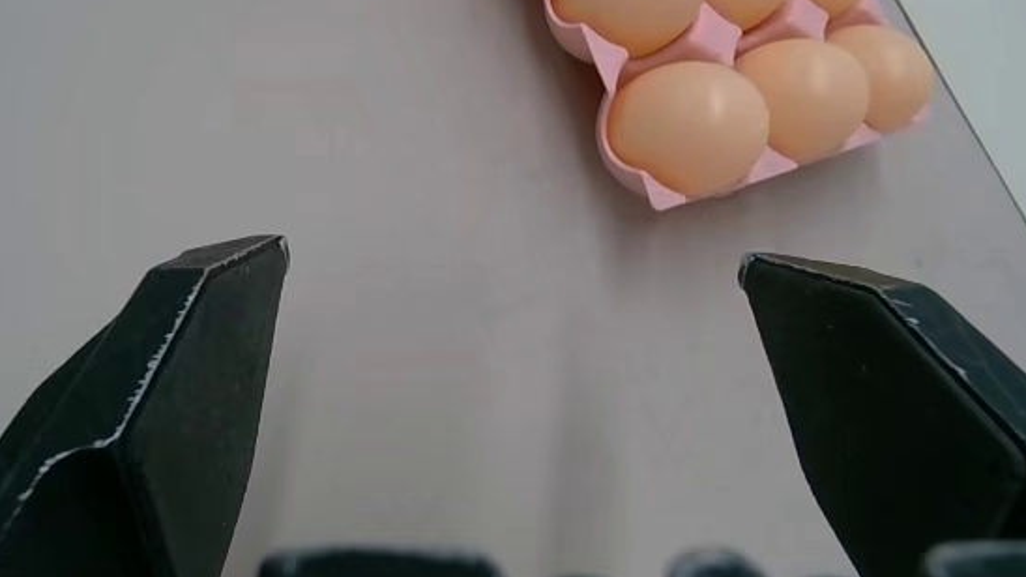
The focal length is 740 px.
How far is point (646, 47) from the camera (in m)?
0.215
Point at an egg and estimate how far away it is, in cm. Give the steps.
Pixel: (689, 120)
Opposite edges: (623, 86), (756, 160)
Apparent span = sqrt((756 - 623)**2 + (160 - 86)**2) = 152 px
Actual span ~ 4.2 cm
Depth = focal length * actual span / apparent span = 740 * 4.2 / 152 = 20.4 cm
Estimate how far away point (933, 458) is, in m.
0.066
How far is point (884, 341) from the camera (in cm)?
7.1
